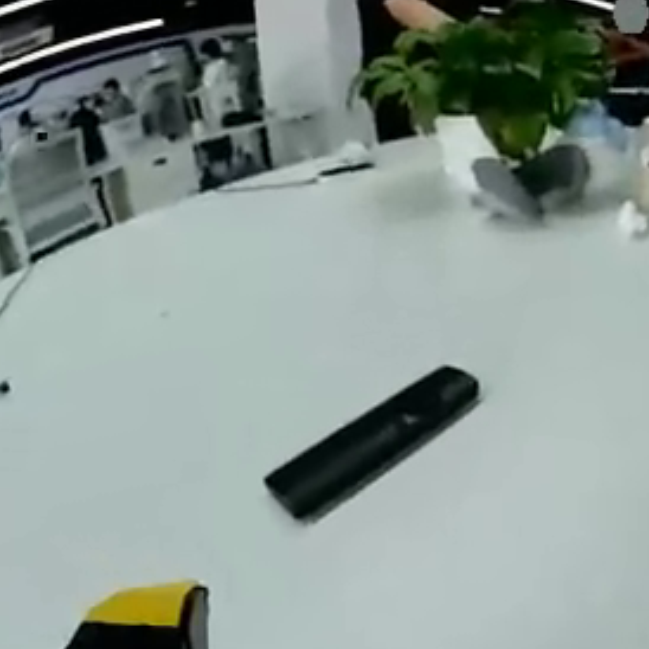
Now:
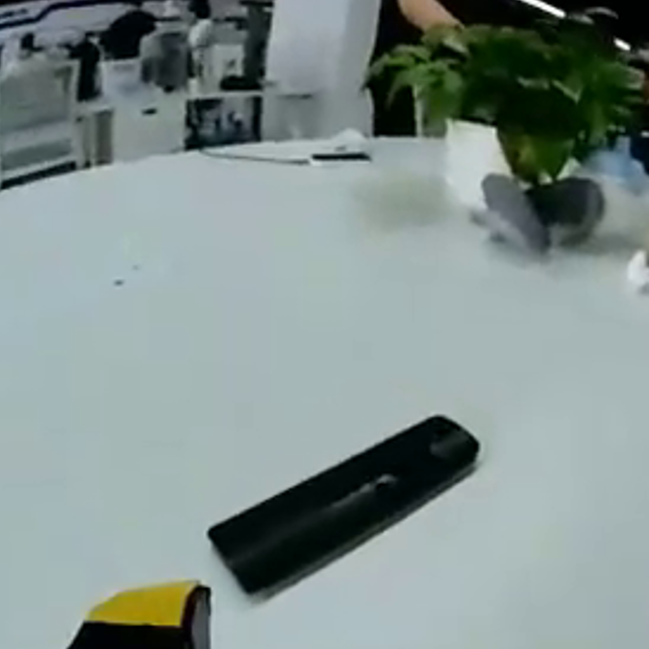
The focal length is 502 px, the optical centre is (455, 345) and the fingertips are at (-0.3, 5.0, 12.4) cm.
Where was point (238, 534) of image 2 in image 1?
[288, 476]
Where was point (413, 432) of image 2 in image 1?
[424, 382]
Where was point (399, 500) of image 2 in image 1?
[419, 432]
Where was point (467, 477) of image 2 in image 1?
[474, 408]
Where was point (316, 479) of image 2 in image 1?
[345, 429]
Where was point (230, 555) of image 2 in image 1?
[284, 492]
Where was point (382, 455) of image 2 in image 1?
[399, 403]
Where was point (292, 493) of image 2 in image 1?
[327, 442]
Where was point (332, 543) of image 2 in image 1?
[366, 470]
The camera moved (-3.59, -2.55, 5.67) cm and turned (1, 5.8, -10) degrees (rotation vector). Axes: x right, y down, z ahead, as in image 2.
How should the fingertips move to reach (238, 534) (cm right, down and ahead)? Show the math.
Same point in image 1: (288, 476)
Lens distortion: too large to triangulate
Estimated depth ~ 20.0 cm
Right of the camera ~ -9.8 cm
Down from the camera ~ 8.5 cm
From the fingertips = (right, down, depth) - fingertips = (-9.8, 8.5, 20.0) - (-0.3, 5.0, 12.4) = (-9.5, 3.5, 7.6) cm
Between the fingers? no
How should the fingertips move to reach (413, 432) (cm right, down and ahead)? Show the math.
Same point in image 1: (424, 382)
Lens distortion: small
Corrected for the turn = (424, 382) rotated by (-1, -5.8, 10) degrees = (366, 381)
Parallax in y = 381 - 432 = -51 px
Pixels from centre = 381 - 345 = 36 px
Depth = (focal length * move down - pixels from centre * move ahead) / parallax = (502 * (-2.55) - 36 * 5.67) / (-51) = (-1280.1 - 204.12) / (-51) = -1484.22 / (-51) = 29.1 cm
Right of the camera = (x - centre x) * depth / focal length = (413 - 455) * 29.1 / 502 = -2.4 cm
Down from the camera = (y - centre y) * depth / focal length = (432 - 345) * 29.1 / 502 = 5.0 cm
From the fingertips = (right, down, depth) - fingertips = (-2.4, 5.0, 29.1) - (-0.3, 5.0, 12.4) = (-2.1, 0.0, 16.7) cm
Between the fingers? no
